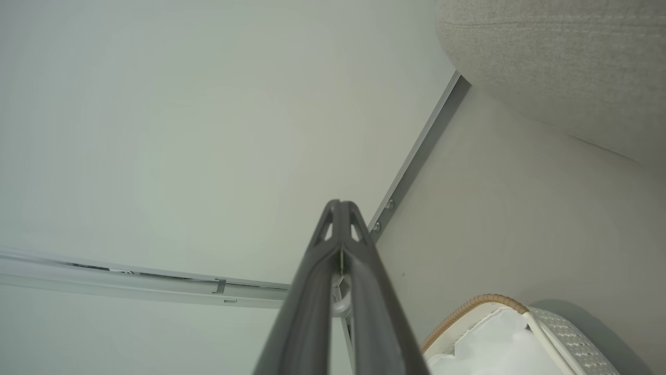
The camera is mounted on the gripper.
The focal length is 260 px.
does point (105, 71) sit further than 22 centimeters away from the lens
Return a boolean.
True

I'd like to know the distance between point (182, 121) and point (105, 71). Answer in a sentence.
The distance from point (182, 121) to point (105, 71) is 16.2 centimeters.

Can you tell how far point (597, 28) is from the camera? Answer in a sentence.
Measured from the camera, point (597, 28) is 14.5 centimeters away.

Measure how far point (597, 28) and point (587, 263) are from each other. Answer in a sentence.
The distance separating point (597, 28) and point (587, 263) is roughly 37.3 centimeters.

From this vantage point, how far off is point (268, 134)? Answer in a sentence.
Point (268, 134) has a depth from the camera of 61.7 centimeters.

